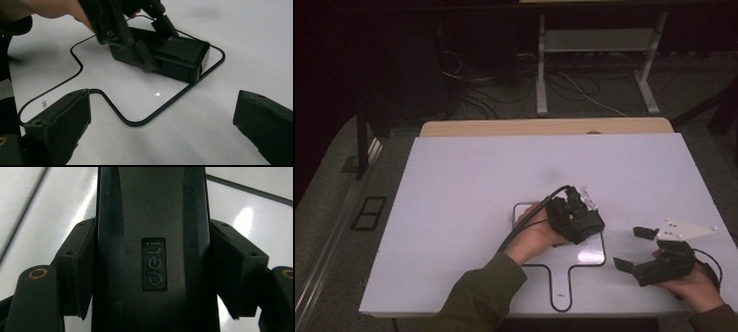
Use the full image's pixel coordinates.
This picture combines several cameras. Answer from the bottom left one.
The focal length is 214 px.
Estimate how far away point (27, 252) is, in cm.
12.2
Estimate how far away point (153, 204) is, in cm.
8.4
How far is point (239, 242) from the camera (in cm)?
7.0
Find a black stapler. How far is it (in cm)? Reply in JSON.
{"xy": [152, 236], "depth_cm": 8.1}
